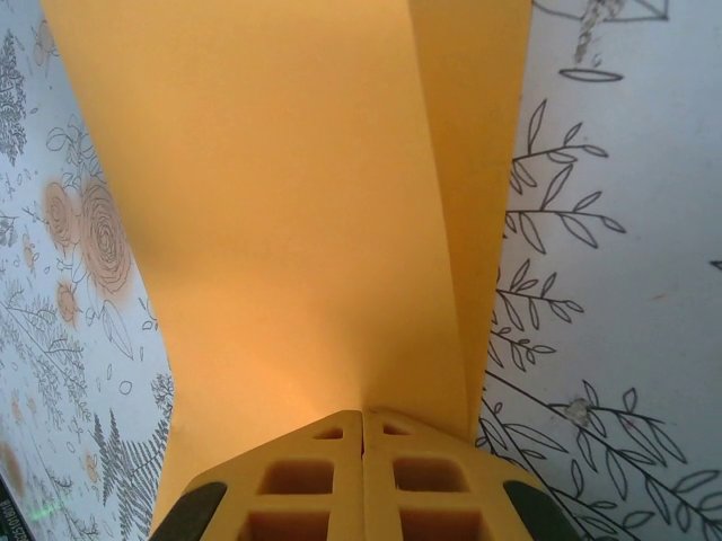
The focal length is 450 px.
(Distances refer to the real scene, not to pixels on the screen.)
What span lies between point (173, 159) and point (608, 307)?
0.362ft

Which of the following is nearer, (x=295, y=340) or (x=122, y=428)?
(x=295, y=340)

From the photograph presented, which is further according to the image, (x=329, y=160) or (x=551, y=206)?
(x=329, y=160)

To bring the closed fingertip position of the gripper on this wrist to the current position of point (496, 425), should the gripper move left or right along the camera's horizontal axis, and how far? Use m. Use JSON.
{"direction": "right", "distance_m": 0.023}

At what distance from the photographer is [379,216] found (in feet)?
0.269

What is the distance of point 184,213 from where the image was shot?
0.399 feet

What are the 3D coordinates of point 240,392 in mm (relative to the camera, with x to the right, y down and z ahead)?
(-33, 33, 120)

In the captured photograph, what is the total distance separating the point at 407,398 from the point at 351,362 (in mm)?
14

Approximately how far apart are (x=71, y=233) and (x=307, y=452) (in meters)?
0.158

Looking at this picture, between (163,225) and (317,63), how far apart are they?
0.238ft

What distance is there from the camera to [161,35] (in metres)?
0.112

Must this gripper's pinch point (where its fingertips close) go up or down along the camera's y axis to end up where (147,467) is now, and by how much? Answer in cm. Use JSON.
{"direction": "down", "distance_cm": 4.2}

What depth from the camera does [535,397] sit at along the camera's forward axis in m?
0.071

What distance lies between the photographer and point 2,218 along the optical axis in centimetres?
23.1

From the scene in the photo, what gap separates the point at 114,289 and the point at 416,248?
0.427 feet

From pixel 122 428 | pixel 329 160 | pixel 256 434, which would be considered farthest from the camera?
pixel 122 428

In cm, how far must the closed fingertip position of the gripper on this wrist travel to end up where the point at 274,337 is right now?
3.1

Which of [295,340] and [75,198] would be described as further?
[75,198]

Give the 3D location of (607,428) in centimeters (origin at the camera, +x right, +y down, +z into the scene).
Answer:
(3.6, 2.4, 6.5)

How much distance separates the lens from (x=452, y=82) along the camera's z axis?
2.76 inches

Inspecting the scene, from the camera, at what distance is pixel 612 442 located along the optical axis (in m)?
0.065

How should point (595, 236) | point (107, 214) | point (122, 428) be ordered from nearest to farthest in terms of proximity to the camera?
1. point (595, 236)
2. point (107, 214)
3. point (122, 428)

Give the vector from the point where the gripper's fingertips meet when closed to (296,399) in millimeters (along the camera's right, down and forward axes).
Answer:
(-16, -3, 13)

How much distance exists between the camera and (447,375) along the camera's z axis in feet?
0.261

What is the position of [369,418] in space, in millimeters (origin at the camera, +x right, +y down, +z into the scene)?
(1, 28, 84)

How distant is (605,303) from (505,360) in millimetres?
18

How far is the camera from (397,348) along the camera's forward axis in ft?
0.278
